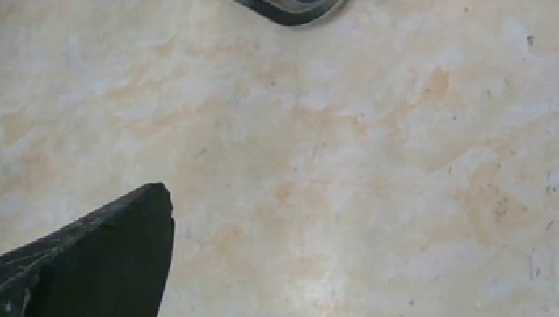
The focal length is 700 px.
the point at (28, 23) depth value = 61 cm.
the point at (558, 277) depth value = 33 cm.
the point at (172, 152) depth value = 49 cm.
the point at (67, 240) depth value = 11 cm.
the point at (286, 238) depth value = 42 cm.
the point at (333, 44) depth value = 43 cm.
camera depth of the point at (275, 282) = 42 cm.
